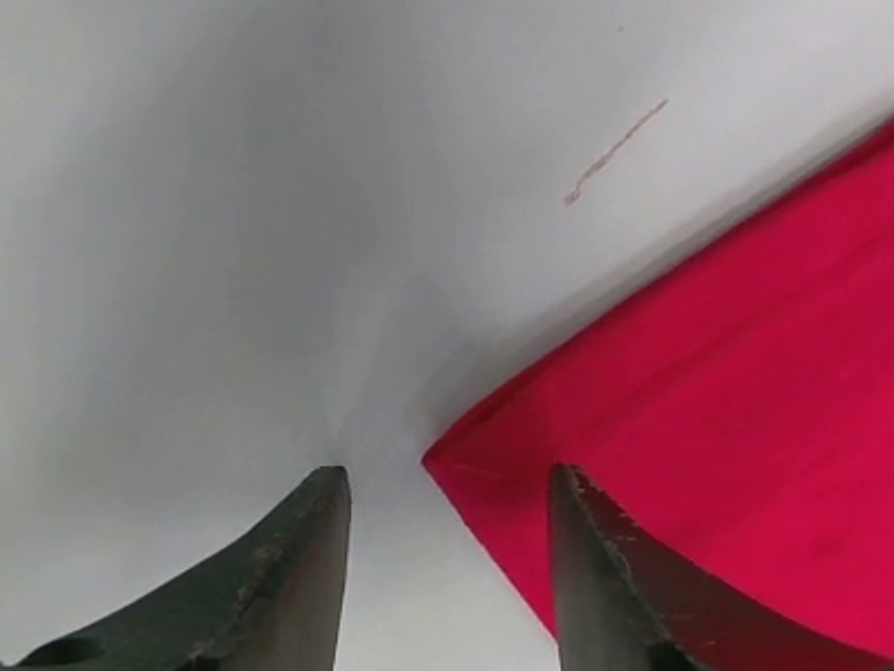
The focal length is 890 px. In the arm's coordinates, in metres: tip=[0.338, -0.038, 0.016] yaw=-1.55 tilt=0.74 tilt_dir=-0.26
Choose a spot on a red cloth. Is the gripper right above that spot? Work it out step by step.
Red cloth: at (888, 406)
Going straight down, the gripper lands at: (430, 463)
Gap right in the picture ≈ 0.093 m
Gap up in the picture ≈ 0.005 m
Picture right, in the arm's axes = (cos(yaw), sin(yaw)) = (cos(-1.55), sin(-1.55)) = (0.021, -1.000)
Picture up, in the arm's axes = (-sin(yaw), cos(yaw)) = (1.000, 0.021)
Move = gap right × picture right + gap up × picture up = 0.093 × (0.021, -1.000) + 0.005 × (1.000, 0.021) = (0.007, -0.093) m
Goal = tip + move = (0.338, -0.038) + (0.007, -0.093) = (0.345, -0.131) m
Distance to move = √(0.007² + (-0.093)²) = 0.093 m
Lined up (within 0.02 m)? 0.093 ≥ 0.02, so no
